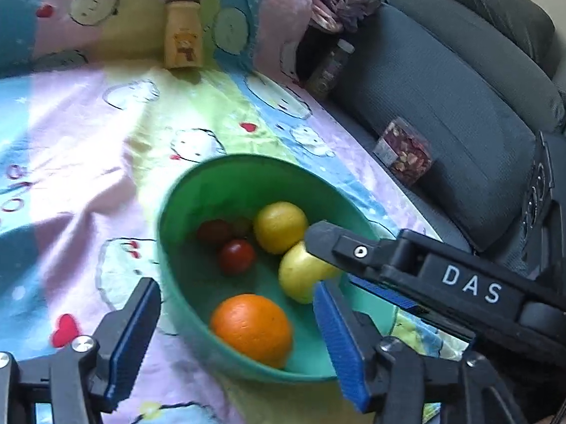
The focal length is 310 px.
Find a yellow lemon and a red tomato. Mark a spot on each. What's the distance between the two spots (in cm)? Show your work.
Yellow lemon: at (280, 223), depth ≈ 28.1 cm
Red tomato: at (235, 257), depth ≈ 26.4 cm
Offset across the image ≈ 5.0 cm
Depth offset = 28.1 − 26.4 = 1.7 cm
Distance = √(offset across the image² + depth offset²) = √(5.0² + 1.7²) = 5.3 cm
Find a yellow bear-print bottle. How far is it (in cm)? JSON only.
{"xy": [183, 25], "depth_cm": 44.3}
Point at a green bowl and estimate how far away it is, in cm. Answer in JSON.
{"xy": [227, 187], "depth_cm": 29.2}
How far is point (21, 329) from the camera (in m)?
0.17
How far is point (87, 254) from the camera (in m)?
0.21
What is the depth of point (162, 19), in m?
0.46
